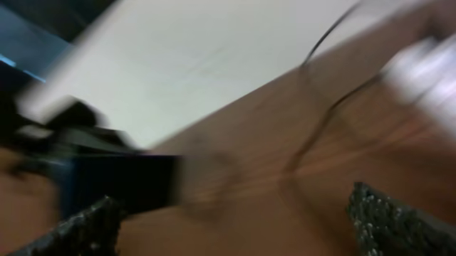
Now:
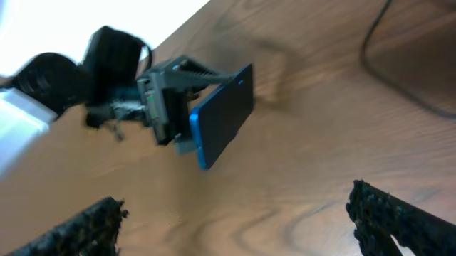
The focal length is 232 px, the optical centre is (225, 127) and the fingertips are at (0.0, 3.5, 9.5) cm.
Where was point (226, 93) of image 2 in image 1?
[123, 161]
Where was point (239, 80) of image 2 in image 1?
[148, 159]
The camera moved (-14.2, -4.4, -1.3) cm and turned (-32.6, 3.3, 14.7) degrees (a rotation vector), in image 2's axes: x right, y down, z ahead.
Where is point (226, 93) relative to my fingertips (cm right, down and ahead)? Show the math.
Match in image 1: (123, 161)
Lens distortion: small
Without the rotation = (123, 161) rotated by (32.6, -3.3, -14.7) degrees = (96, 54)
Parallax in x = 96 - 226 = -130 px
Pixels from centre = 96 - 225 = -129 px
Depth = (focal length * move right - pixels from centre * move ahead) / parallax = (232 * (-14.2) - (-129) * (-1.3)) / (-130) = (-3294.4 - 167.7) / (-130) = -3462.1 / (-130) = 26.6 cm
Right of the camera = (x - centre x) * depth / focal length = (226 - 225) * 26.6 / 232 = 0.1 cm
Down from the camera = (y - centre y) * depth / focal length = (93 - 127) * 26.6 / 232 = -3.9 cm
Offset = (right, down, depth) - fingertips = (0.1, -3.9, 26.6) - (0.0, 3.5, 9.5) = (0.1, -7.4, 17.1) cm
Would closing now pinch that exact spot? no
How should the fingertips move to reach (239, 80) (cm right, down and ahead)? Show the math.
Match in image 1: (148, 159)
Lens distortion: small
Without the rotation = (148, 159) rotated by (32.6, -3.3, -14.7) degrees = (121, 44)
Parallax in x = 121 - 239 = -118 px
Pixels from centre = 121 - 225 = -104 px
Depth = (focal length * move right - pixels from centre * move ahead) / parallax = (232 * (-14.2) - (-104) * (-1.3)) / (-118) = (-3294.4 - 135.2) / (-118) = -3429.6 / (-118) = 29.1 cm
Right of the camera = (x - centre x) * depth / focal length = (239 - 225) * 29.1 / 232 = 1.8 cm
Down from the camera = (y - centre y) * depth / focal length = (80 - 127) * 29.1 / 232 = -5.9 cm
Offset = (right, down, depth) - fingertips = (1.8, -5.9, 29.1) - (0.0, 3.5, 9.5) = (1.8, -9.4, 19.6) cm
Would closing now pinch that exact spot? no
